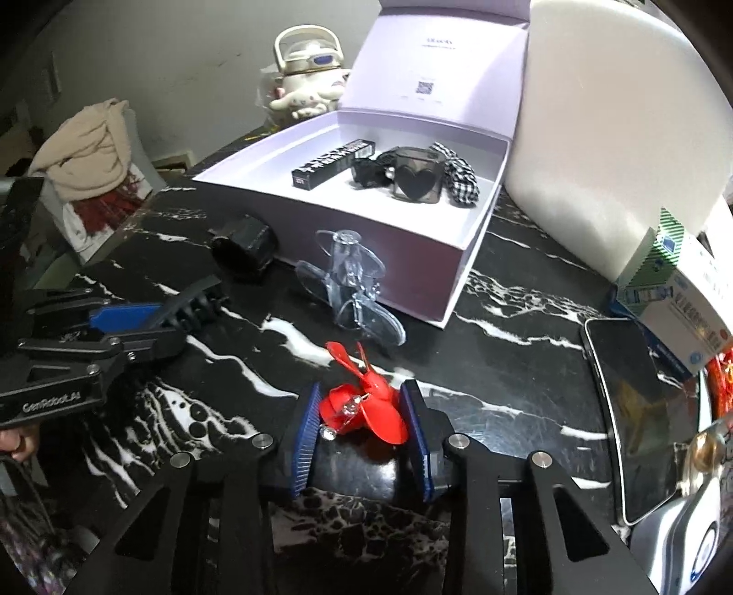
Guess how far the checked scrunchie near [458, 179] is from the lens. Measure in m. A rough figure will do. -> 0.22 m
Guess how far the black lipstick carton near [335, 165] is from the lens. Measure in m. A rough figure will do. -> 0.27 m
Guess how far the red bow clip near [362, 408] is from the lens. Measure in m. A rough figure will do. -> 0.10 m
